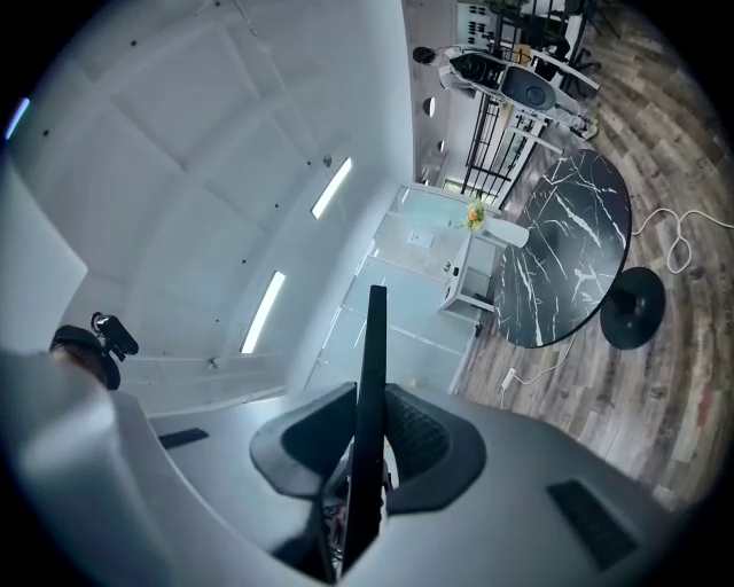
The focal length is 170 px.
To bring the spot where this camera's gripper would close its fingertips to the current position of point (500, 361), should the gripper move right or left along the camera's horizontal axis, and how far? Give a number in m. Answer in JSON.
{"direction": "right", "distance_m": 1.462}

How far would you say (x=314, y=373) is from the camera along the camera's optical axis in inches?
120.47

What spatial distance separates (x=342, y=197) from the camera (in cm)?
360.1

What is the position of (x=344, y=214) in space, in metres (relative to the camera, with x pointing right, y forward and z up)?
(-0.565, 3.654, 1.867)

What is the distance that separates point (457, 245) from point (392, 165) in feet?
7.808

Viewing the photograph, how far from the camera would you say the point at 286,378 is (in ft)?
10.439

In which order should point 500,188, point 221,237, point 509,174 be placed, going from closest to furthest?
point 221,237, point 509,174, point 500,188

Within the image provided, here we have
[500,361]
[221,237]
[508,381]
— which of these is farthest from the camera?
[221,237]

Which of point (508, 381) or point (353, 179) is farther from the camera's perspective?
point (353, 179)

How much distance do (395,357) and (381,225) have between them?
105.70 inches

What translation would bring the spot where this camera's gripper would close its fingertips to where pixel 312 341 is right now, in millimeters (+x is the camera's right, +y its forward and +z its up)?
(-1112, 3132, -799)

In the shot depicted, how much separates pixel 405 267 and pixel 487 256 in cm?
166.3

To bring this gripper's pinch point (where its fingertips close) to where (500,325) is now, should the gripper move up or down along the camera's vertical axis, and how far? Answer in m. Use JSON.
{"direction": "down", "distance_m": 0.075}

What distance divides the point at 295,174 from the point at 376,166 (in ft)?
6.637

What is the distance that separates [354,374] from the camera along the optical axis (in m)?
2.934

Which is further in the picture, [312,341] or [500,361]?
[312,341]

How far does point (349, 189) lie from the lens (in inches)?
145.92

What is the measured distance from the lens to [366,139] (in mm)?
2950

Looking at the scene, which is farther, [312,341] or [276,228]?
[312,341]

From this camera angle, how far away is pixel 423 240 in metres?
3.291

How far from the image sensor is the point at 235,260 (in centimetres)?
228.4

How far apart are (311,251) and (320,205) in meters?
1.250

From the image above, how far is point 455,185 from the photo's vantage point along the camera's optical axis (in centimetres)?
677.7

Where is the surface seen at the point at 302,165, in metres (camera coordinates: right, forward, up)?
(-1.256, 2.640, 2.462)

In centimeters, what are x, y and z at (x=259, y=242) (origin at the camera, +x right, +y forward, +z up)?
(-184.8, 255.1, 93.0)

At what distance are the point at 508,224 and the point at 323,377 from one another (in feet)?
10.995

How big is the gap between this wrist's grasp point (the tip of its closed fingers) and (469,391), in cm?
262.5
